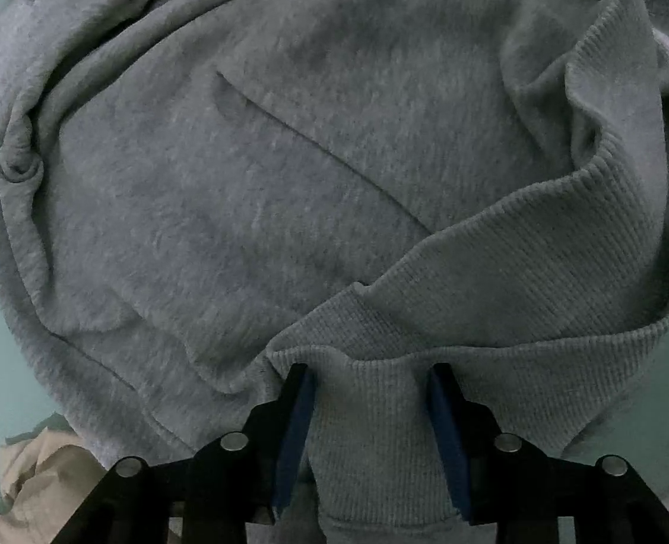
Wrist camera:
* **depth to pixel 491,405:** 10.5cm
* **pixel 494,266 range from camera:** 9.7cm
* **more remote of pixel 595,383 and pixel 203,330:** pixel 203,330
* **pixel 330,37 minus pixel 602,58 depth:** 4.2cm
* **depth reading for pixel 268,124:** 13.3cm
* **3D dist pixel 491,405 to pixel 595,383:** 3.6cm
